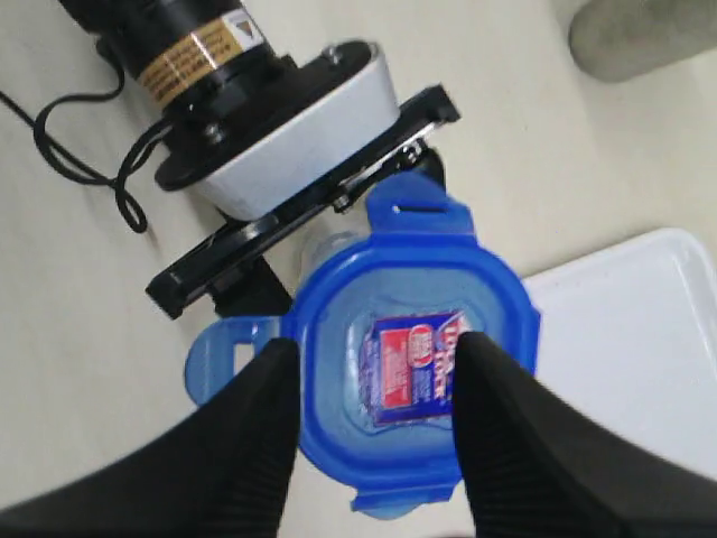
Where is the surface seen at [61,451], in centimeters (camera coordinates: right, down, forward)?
(-16.7, 11.4, 31.4)

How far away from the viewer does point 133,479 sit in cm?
6.3

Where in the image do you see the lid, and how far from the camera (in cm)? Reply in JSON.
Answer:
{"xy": [415, 450], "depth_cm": 17.0}

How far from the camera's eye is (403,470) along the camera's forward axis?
0.551ft

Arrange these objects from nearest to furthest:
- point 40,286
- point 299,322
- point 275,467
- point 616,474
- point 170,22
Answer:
point 616,474, point 275,467, point 299,322, point 170,22, point 40,286

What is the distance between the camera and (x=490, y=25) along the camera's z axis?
37.3 cm

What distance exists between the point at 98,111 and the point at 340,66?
0.205 meters

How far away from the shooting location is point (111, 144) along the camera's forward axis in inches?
12.77

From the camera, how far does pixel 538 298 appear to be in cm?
37.0

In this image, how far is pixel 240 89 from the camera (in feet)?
0.623

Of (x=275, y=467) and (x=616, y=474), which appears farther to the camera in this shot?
(x=275, y=467)

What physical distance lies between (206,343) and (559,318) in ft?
0.894

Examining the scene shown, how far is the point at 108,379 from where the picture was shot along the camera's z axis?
320 millimetres

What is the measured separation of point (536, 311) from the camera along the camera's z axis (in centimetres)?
18.0

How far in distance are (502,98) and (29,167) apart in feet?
0.963

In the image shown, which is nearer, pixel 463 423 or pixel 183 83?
pixel 463 423

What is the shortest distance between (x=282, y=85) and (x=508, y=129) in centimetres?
22.7

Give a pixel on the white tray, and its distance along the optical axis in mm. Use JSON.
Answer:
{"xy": [639, 337], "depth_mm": 384}

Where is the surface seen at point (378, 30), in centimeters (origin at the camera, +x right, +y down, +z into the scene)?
(1.3, -14.1, 35.8)
